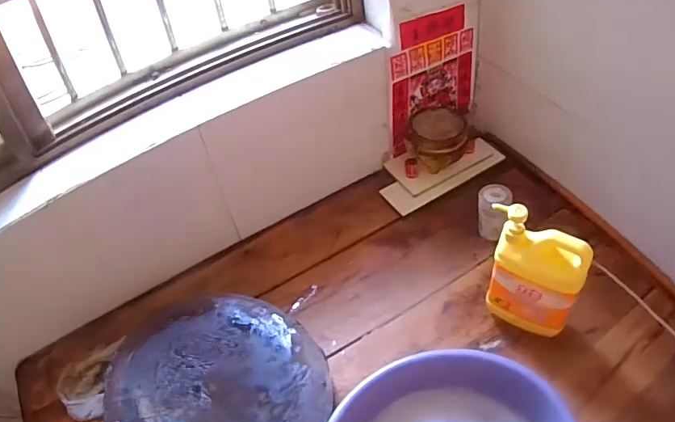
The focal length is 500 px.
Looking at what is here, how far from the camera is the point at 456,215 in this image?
103.0 centimetres

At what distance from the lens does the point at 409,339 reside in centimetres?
83.6

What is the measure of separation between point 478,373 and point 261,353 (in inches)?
13.61

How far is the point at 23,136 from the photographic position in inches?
30.15

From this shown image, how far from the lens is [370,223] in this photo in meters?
1.035

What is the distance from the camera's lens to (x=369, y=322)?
0.860m

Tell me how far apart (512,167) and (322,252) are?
18.97 inches

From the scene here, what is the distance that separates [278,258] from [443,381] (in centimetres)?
46.1

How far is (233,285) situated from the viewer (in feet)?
3.166

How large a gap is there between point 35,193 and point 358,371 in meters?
0.649

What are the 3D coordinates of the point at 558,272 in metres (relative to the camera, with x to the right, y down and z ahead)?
(0.321, 0.088, 0.668)

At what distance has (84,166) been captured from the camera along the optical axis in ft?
2.591

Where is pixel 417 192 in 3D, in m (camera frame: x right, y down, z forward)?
(0.174, -0.041, 1.075)

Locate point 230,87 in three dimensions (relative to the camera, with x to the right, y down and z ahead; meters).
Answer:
(-0.196, -0.226, 0.879)

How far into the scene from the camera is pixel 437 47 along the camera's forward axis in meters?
1.003

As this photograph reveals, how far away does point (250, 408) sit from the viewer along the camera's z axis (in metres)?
0.713
